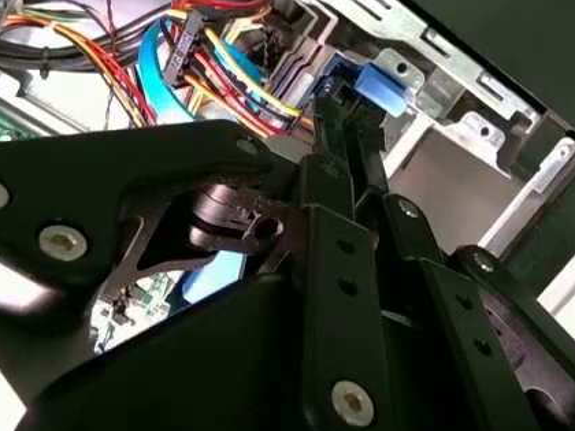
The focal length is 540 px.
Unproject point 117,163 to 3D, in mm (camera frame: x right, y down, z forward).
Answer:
(-28, -9, 89)

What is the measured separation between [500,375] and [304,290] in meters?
0.03

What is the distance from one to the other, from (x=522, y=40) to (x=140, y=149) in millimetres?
117

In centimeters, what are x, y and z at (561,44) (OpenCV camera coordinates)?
(8.1, -5.0, 15.3)

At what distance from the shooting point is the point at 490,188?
20.4 centimetres

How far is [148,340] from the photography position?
0.233ft

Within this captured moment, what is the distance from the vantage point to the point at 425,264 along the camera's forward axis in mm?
102

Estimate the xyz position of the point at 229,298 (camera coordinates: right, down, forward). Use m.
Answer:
(-0.009, 0.013, 0.083)

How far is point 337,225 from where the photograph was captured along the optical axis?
97 mm

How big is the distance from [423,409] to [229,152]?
0.06 metres

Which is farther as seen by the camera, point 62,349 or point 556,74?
point 556,74

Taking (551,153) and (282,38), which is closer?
(551,153)

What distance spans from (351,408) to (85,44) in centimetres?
23.2

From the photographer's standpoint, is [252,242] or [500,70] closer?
[252,242]

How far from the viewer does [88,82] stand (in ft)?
1.01

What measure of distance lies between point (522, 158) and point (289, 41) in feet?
0.47

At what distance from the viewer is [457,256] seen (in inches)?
4.75

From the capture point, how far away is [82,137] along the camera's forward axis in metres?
0.09

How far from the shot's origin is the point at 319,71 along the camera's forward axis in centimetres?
18.0

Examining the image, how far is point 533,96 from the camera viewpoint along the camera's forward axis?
15.9 centimetres

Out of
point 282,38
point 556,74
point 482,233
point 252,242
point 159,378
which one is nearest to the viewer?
point 159,378

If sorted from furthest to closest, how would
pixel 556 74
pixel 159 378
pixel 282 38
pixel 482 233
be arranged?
pixel 282 38, pixel 482 233, pixel 556 74, pixel 159 378

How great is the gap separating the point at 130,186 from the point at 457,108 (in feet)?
0.41
